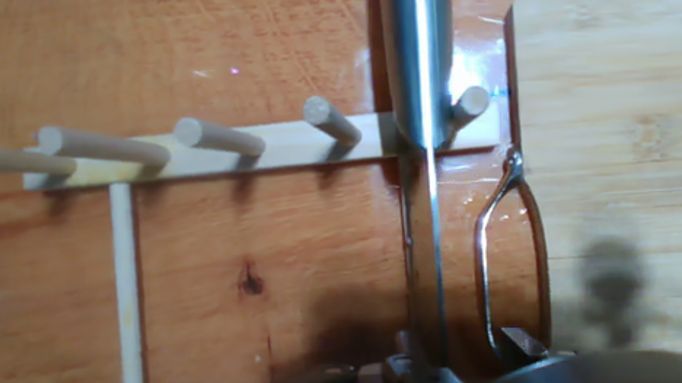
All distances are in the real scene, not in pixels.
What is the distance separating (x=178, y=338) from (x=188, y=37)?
141 millimetres

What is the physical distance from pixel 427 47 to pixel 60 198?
0.20 meters

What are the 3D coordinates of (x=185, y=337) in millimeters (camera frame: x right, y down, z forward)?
(-72, 68, 308)

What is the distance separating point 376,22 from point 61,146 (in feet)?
0.52

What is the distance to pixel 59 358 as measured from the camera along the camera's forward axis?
1.028ft

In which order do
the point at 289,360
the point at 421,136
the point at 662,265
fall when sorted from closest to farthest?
the point at 421,136 → the point at 662,265 → the point at 289,360

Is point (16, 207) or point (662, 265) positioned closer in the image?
point (662, 265)

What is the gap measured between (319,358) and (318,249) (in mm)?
50

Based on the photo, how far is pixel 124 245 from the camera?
0.985 feet

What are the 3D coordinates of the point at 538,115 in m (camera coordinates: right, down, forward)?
(0.084, -0.032, 0.279)

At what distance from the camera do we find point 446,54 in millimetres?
205

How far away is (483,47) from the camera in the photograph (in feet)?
0.98

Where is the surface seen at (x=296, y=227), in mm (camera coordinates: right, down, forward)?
(-21, 17, 305)

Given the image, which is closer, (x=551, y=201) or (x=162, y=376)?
(x=551, y=201)

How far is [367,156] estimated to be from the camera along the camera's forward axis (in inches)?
11.23

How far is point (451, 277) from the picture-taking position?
0.30 meters

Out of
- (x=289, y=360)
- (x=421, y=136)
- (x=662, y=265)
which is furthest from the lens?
(x=289, y=360)

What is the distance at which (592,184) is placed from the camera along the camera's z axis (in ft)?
0.91

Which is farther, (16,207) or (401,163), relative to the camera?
(16,207)

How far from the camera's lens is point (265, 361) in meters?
0.30

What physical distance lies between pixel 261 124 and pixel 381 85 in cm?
5.8

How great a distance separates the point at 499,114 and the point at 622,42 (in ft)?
0.19

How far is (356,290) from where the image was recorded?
302 mm
